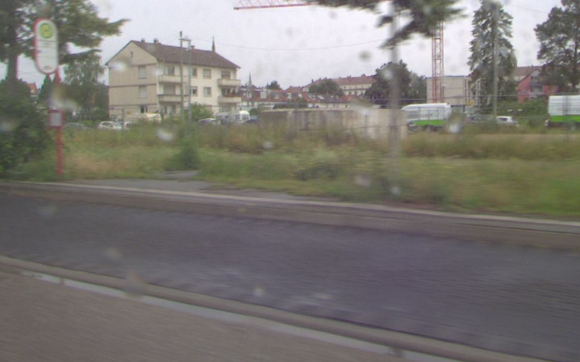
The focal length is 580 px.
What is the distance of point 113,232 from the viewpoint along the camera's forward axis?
818cm

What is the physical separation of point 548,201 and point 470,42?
240ft

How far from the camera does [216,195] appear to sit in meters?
10.2

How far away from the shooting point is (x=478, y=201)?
8392 mm

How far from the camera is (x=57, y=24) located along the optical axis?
47.9 feet

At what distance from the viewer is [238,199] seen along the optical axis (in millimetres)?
9674

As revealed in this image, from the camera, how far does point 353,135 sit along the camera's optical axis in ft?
70.5

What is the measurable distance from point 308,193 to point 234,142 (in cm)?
1372

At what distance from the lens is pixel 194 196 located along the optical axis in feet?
33.8

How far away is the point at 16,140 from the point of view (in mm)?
13962

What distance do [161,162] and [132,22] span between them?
366cm

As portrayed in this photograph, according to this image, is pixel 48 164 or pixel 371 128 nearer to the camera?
pixel 48 164

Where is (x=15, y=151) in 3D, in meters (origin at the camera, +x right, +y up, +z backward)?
(-6.31, 0.70, -14.05)

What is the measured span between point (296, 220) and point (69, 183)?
21.3ft

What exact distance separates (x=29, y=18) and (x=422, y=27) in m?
10.3

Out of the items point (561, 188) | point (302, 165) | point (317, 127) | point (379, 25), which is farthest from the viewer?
point (317, 127)

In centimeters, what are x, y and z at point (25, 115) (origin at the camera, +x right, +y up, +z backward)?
(-632, 155, -1451)

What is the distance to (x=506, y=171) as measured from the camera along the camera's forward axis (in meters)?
11.2

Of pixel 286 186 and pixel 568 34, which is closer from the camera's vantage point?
pixel 286 186

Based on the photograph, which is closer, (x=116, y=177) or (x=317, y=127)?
(x=116, y=177)

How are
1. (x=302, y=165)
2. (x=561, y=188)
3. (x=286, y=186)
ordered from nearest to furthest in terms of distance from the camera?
(x=561, y=188) < (x=286, y=186) < (x=302, y=165)

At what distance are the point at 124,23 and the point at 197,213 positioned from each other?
6929 mm

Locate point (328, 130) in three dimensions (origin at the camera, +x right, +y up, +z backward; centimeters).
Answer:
(147, 185, -2188)
